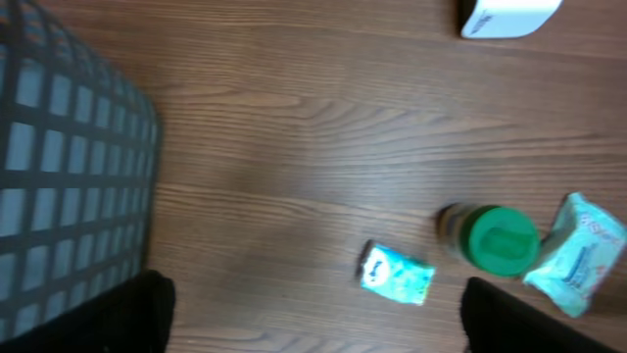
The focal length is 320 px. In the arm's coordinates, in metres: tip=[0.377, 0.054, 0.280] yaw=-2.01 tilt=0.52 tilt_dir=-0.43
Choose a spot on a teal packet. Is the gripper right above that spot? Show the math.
Teal packet: at (395, 275)
Where the gripper would land: (314, 220)
Gap right in the image ≈ 0.090 m
Gap up in the image ≈ -0.057 m
Image right, in the arm's axes = (cos(yaw), sin(yaw)) = (cos(-2.01), sin(-2.01)) = (-0.425, -0.905)
Image up, in the arm's axes = (-sin(yaw), cos(yaw)) = (0.905, -0.425)
Move = gap right × image right + gap up × image up = 0.090 × (-0.425, -0.905) + (-0.057) × (0.905, -0.425) = (-0.090, -0.057) m
Target = tip + move = (0.377, 0.054) + (-0.090, -0.057) = (0.287, -0.003) m
Length of the move = √((-0.090)² + (-0.057)²) = 0.107 m
Lined up (within 0.02 m)? 0.107 ≥ 0.02, so no
